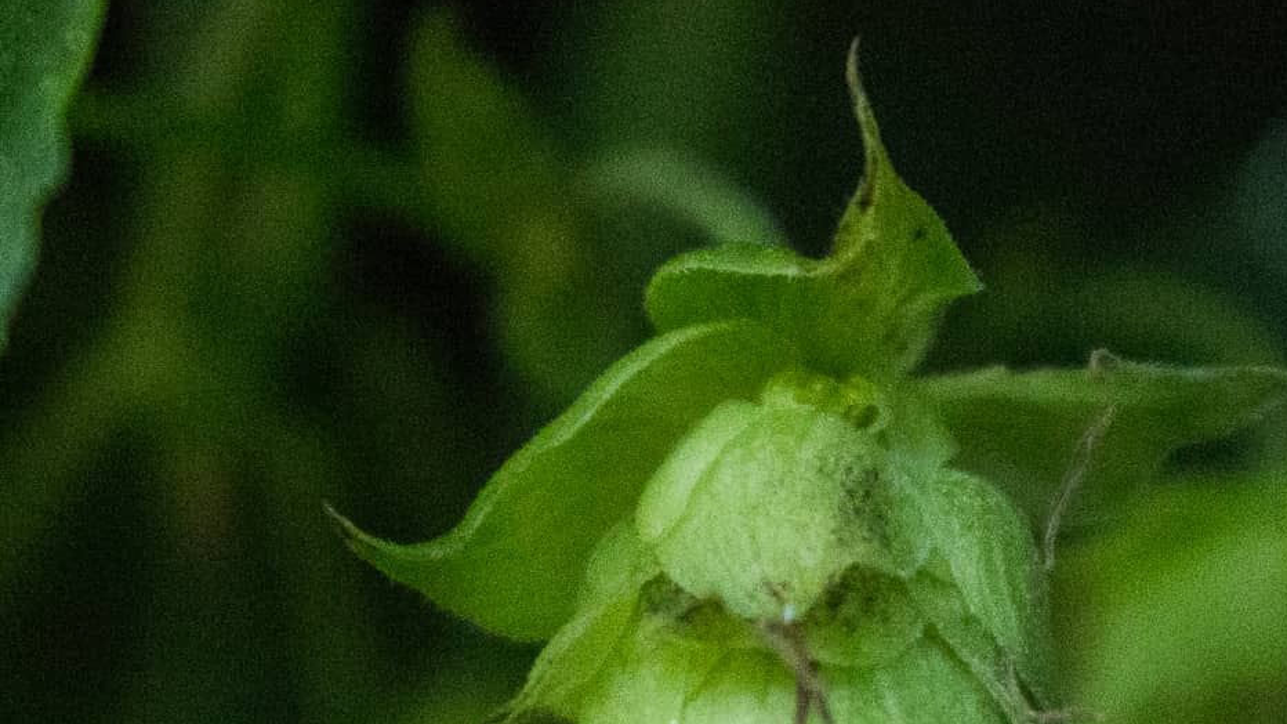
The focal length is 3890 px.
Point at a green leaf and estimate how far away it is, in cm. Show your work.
Location: (573, 482)
Edge pixels: (434, 603), (756, 328)
Size in pixels = √((756 - 434)² + (603 - 328)²) = 423 px
True size ≈ 1.3 cm
Distance = focal length · true size / size in pixels = 3890 · 1.3 / 423 = 12.0 cm
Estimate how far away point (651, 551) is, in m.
0.119
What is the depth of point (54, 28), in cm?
11.9
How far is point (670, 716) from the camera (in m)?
0.117
